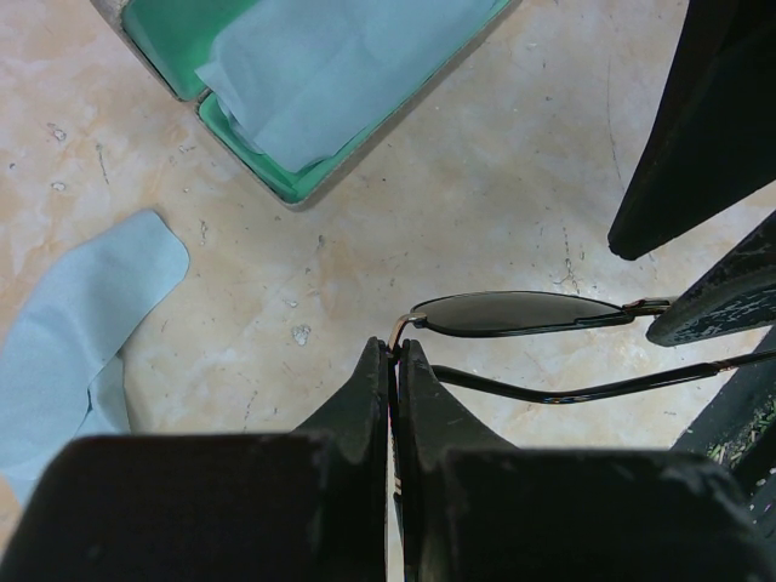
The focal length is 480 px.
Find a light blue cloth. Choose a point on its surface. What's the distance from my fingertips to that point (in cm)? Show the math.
Where the fingertips would meet: at (397, 352), depth ≈ 14.9 cm
Light blue cloth: at (61, 366), depth ≈ 19.4 cm
Forward = object depth − fingertip depth = 19.4 − 14.9 = 4.5 cm
Right of the fingertips ≈ -13.9 cm
Down from the fingertips ≈ 1.2 cm
Straight-line distance = √(forward² + right² + down²) = √(4.5² + (-13.9)² + 1.2²) = 14.7 cm
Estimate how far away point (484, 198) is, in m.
0.225
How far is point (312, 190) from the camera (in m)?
0.203
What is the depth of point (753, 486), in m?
0.229
